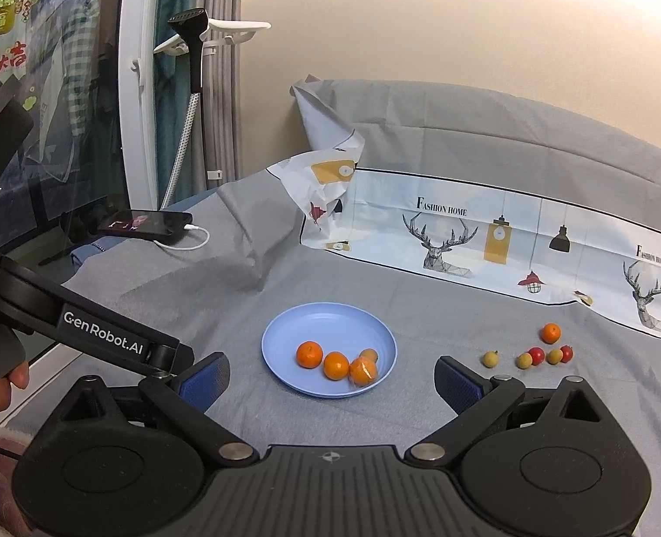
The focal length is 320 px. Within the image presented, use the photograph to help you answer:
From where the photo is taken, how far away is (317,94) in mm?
817

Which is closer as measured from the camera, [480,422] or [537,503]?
[537,503]

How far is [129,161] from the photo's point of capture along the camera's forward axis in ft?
3.307

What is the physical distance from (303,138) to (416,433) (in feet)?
3.165

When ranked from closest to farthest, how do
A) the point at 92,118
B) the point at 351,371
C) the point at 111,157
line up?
the point at 351,371, the point at 92,118, the point at 111,157

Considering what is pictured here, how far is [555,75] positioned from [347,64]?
62.5 centimetres

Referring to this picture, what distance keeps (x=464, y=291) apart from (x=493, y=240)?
18.8 centimetres

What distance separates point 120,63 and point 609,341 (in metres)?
1.617

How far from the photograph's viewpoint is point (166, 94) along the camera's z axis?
886 millimetres

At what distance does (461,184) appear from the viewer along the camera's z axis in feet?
2.385

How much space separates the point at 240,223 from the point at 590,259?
801mm

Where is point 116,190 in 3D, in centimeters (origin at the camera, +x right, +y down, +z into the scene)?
(-124.8, -46.8, 157.1)

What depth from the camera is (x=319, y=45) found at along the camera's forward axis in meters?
0.882

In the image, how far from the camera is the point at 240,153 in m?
1.179

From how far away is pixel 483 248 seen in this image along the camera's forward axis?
746 millimetres

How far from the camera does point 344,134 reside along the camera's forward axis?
2.579ft

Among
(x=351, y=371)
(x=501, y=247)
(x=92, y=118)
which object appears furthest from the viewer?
(x=92, y=118)

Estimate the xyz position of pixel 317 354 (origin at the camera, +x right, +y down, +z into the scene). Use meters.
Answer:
(-0.018, 0.119, 0.440)

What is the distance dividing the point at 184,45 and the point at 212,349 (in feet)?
2.803

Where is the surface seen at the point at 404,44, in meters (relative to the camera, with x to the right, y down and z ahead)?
(0.213, -0.658, 0.773)

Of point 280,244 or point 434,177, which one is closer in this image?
point 280,244

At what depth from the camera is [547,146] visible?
612 mm
